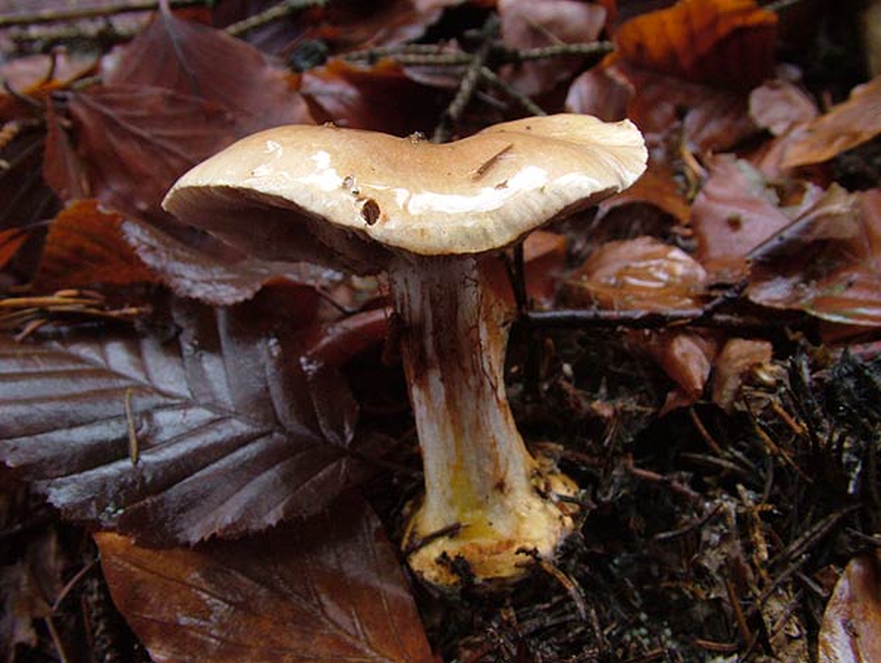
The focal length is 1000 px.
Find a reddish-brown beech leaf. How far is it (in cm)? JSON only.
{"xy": [212, 266], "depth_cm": 20.0}
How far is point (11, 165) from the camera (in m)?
0.226
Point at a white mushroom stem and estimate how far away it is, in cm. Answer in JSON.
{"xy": [469, 427], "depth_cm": 17.3}
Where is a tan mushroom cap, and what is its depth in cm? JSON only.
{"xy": [423, 181], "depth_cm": 14.3}
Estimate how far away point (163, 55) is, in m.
0.243
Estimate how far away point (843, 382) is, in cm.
17.0
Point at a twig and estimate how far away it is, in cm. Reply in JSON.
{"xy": [467, 81], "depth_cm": 25.0}
